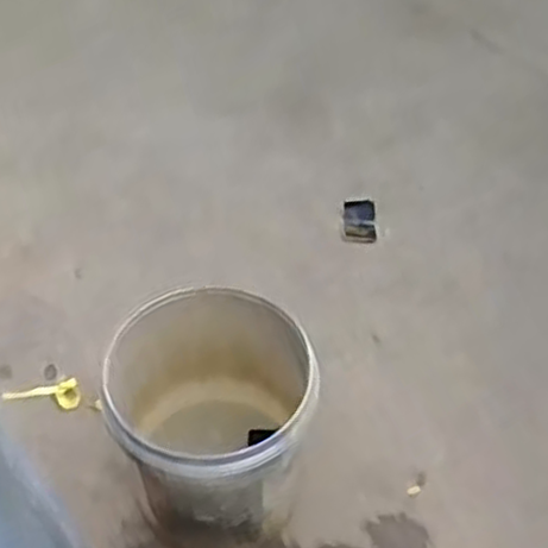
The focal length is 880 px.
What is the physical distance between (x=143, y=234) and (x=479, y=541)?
88.2 centimetres

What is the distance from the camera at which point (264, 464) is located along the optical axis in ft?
3.916

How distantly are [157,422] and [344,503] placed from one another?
336 mm

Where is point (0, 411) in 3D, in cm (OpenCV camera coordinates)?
(-49.1, 24.8, 158.0)

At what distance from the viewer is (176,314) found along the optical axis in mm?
1330

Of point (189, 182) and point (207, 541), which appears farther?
point (189, 182)

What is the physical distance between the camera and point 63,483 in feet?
4.907

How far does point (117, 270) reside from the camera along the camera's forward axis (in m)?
1.741

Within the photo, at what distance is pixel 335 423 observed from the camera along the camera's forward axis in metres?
1.585

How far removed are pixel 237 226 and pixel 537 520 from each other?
0.794 m

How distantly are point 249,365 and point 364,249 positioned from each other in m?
0.549

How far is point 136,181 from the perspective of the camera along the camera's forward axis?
1.929 metres

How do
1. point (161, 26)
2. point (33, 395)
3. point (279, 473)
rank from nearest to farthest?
point (279, 473) < point (33, 395) < point (161, 26)

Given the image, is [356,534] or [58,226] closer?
[356,534]

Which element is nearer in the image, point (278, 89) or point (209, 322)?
point (209, 322)

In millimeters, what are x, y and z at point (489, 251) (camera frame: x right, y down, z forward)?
(441, -46, 1819)

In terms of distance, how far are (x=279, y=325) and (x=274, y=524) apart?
0.311 metres

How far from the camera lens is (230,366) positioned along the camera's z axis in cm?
138.4

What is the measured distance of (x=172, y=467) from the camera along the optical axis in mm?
1175

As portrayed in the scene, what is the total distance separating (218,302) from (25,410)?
479mm

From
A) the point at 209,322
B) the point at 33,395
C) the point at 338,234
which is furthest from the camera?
the point at 338,234

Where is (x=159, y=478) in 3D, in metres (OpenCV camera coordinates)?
(-0.158, 0.283, 1.216)

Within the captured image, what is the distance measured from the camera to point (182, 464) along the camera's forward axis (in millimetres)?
1168
